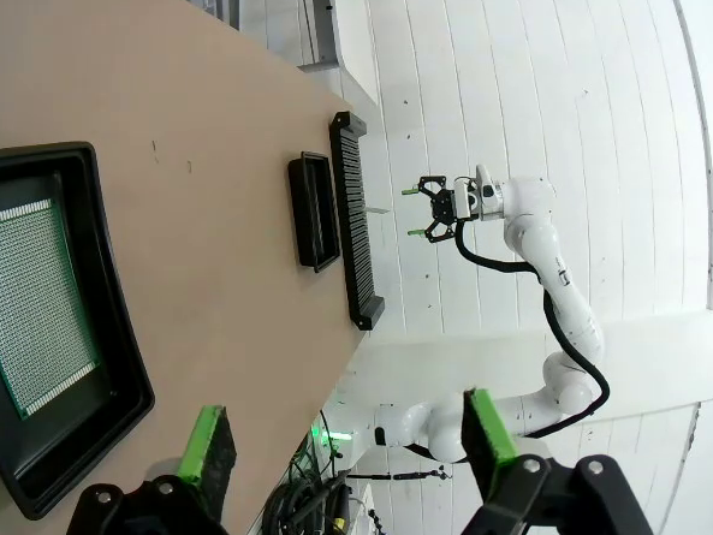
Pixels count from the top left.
Q1. How much more remote from the camera is the spot at pixel (x=386, y=10) than the spot at pixel (x=43, y=144)? Reply in plain English.
A1. In this image, the spot at pixel (x=386, y=10) is behind the spot at pixel (x=43, y=144) by roughly 1.70 m.

Q2. Estimate the camera's range to the spot at pixel (x=392, y=324). Reply in plain English.
A2. The estimated depth of the spot at pixel (x=392, y=324) from the camera is 2.18 m.

Q3. How far does the spot at pixel (x=421, y=217) lie from the point of view of this shot? Reply in plain English.
A3. The spot at pixel (x=421, y=217) has a depth from the camera of 2.05 m.

